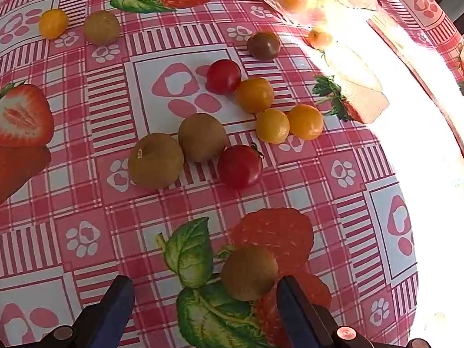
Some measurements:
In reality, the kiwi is 2.5 cm wide.
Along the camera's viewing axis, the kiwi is 11.3 cm out.
